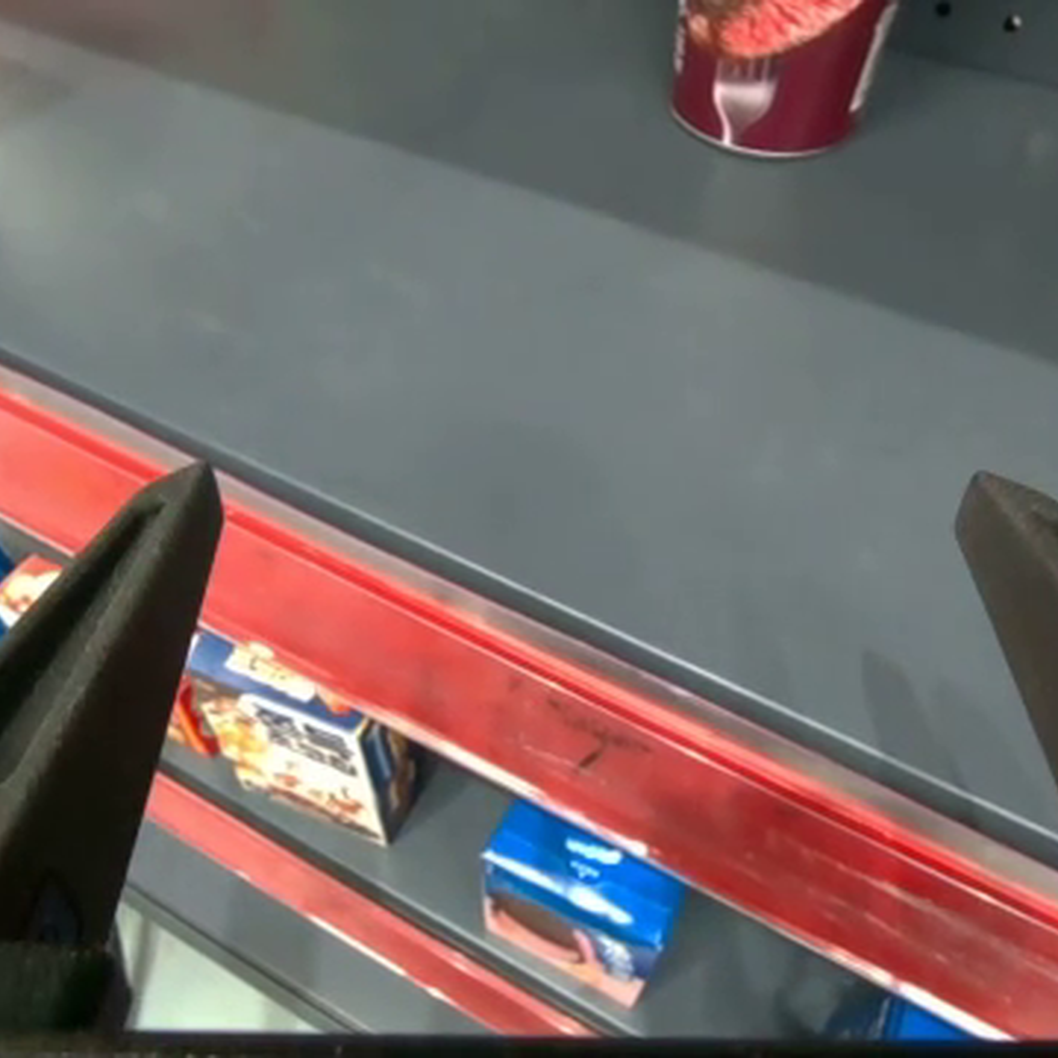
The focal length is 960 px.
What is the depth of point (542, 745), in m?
0.246
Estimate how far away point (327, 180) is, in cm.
34.2
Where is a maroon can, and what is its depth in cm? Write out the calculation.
Position in the image: (777, 57)
Edge pixels: (677, 79), (871, 79)
Size in pixels = 871 - 677 = 194 px
True size ≈ 6.8 cm
Depth = focal length × true size / size in pixels = 960 × 6.8 / 194 = 33.6 cm
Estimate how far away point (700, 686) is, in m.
0.235
